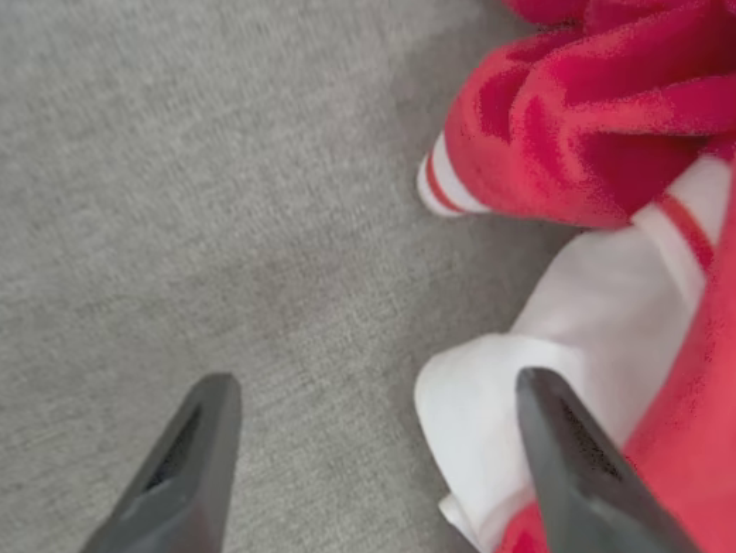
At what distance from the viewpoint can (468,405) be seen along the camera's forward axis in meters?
0.129

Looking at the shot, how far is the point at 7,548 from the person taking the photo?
128 millimetres

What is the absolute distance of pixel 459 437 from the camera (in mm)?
131

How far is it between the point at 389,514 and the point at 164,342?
0.201 feet

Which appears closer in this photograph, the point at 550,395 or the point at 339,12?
the point at 550,395

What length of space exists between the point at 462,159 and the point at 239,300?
0.166 feet

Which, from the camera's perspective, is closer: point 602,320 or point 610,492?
point 610,492

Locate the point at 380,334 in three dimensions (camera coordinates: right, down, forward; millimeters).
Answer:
(3, 12, 144)

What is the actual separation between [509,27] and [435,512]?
10.7cm

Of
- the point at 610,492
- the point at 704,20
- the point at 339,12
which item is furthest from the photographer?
the point at 339,12

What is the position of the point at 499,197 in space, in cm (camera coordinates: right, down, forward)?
(2.4, -1.4, 12.6)

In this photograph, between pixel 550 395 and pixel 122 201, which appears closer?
pixel 550 395

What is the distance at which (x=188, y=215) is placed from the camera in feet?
0.431

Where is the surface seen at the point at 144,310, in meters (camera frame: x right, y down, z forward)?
(-0.042, 0.006, 0.131)

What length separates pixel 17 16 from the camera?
12.2 cm

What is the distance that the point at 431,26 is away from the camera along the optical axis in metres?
0.141

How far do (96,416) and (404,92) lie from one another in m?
0.087

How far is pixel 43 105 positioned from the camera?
123 mm

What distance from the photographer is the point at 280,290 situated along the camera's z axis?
0.137 metres

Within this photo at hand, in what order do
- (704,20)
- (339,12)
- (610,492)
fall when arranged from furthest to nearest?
(339,12)
(704,20)
(610,492)

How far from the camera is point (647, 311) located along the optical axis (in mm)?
117

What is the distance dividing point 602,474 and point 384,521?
0.079m
